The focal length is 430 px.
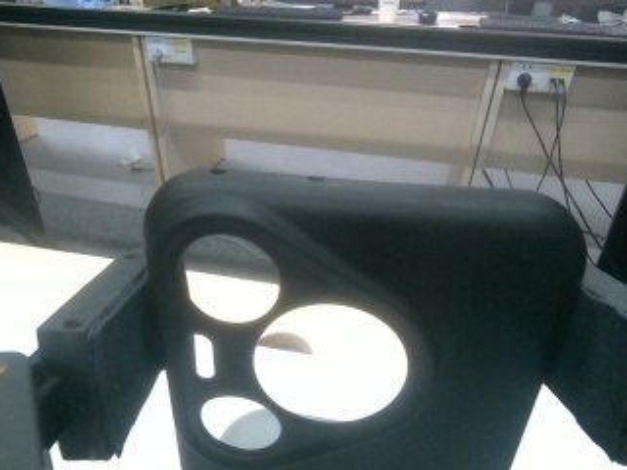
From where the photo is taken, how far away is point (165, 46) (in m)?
1.450

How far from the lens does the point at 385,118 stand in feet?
4.898

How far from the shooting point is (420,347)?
0.081 meters

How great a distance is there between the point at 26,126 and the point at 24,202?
1.304 meters

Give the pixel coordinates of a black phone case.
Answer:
[349, 324]

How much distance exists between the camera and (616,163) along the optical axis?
4.505ft

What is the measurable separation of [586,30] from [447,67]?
0.383 meters

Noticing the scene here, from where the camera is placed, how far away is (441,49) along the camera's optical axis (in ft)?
3.282

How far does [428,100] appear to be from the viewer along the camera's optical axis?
4.666 ft

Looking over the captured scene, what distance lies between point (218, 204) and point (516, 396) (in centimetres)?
6.9

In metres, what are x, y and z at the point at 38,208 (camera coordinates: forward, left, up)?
(1.328, 0.876, 0.084)

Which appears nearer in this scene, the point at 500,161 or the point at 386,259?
the point at 386,259

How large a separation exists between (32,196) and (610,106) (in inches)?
70.35

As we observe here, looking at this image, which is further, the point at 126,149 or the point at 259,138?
the point at 126,149

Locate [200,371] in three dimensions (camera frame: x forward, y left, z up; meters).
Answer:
(0.084, 0.022, -0.027)

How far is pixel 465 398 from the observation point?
8.5 cm

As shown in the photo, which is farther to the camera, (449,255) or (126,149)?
(126,149)

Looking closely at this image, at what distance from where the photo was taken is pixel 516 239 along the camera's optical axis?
74 millimetres
